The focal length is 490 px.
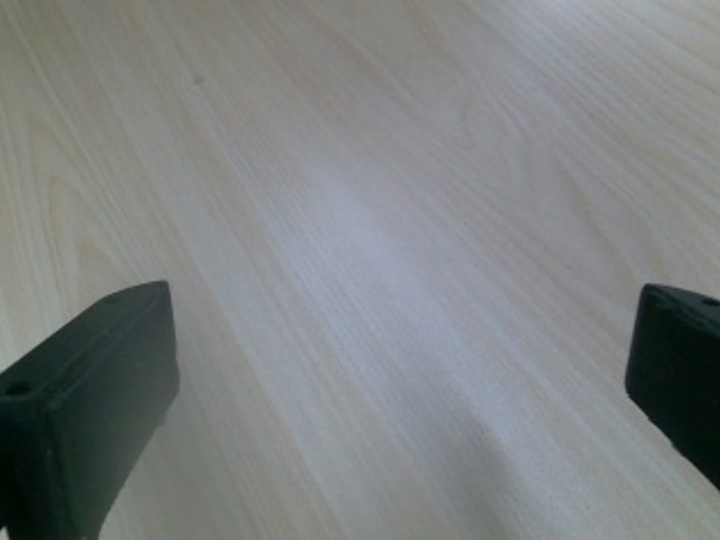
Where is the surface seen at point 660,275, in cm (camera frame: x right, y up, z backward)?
(11.3, -0.2, -18.4)

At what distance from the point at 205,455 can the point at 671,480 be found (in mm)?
152

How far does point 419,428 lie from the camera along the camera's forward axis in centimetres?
16.5

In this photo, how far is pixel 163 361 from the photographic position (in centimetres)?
8.9

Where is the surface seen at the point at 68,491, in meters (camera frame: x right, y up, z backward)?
(-0.037, -0.028, -0.062)

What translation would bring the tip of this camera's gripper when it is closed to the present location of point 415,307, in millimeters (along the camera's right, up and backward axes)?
(12, -8, -71)

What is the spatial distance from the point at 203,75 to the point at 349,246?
122mm

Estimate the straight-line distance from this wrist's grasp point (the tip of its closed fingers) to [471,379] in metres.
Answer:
0.074

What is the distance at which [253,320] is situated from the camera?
0.607 feet

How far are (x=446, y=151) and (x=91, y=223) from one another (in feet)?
0.511

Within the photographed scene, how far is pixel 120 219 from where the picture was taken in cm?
20.7

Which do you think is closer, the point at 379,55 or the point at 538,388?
the point at 538,388

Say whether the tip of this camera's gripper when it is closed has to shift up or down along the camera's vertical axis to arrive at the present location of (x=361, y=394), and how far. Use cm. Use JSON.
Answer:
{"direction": "down", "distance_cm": 3.7}

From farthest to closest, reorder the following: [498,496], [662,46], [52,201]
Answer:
1. [662,46]
2. [52,201]
3. [498,496]

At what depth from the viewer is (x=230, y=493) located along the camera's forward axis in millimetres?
160

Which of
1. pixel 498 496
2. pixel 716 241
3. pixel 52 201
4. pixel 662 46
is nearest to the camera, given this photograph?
pixel 498 496

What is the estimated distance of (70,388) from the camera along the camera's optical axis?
63 mm

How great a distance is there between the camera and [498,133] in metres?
0.217

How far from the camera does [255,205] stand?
0.207 m

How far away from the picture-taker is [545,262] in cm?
18.9

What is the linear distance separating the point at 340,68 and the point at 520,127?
9.1 cm

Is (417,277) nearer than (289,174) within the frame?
Yes

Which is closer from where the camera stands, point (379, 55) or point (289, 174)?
point (289, 174)

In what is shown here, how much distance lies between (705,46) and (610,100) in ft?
0.197

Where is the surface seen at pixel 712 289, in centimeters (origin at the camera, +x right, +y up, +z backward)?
(13.1, -0.7, -18.1)

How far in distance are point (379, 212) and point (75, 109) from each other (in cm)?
16.0

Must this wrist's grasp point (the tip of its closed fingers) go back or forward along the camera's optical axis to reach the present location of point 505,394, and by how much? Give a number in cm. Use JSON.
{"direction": "forward", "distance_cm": 5.6}
